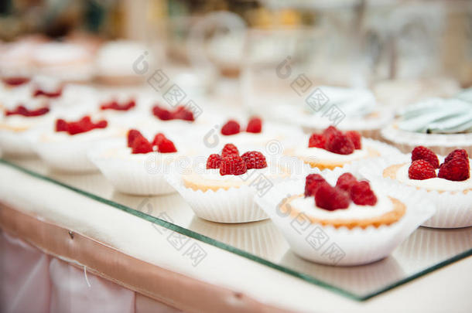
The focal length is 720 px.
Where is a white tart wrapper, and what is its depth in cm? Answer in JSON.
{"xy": [343, 236], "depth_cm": 40.0}
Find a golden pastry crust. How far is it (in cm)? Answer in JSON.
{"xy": [350, 222], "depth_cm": 40.7}
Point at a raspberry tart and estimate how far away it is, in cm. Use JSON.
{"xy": [343, 217], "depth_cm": 41.2}
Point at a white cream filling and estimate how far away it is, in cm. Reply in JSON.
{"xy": [344, 212], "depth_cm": 41.6}
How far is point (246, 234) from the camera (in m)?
0.462
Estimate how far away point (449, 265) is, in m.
0.415
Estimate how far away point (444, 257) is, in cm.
41.8
